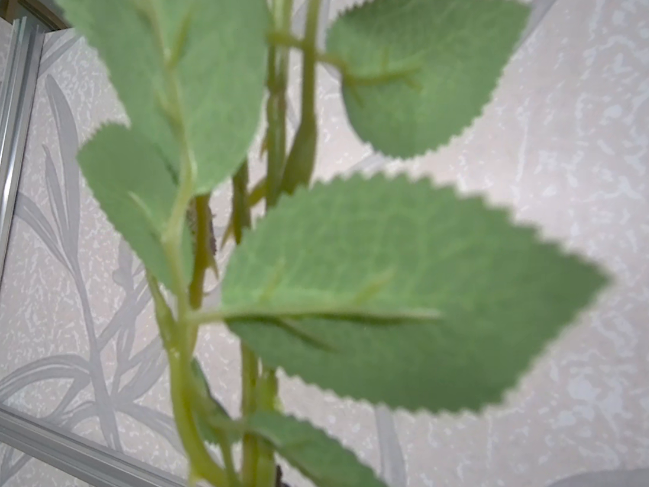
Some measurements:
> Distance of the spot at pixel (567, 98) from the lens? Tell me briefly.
Looks like 0.397 m.
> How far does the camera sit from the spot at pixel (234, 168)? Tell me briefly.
Its depth is about 0.062 m.
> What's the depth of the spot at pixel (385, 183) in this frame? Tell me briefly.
It's about 0.055 m away.
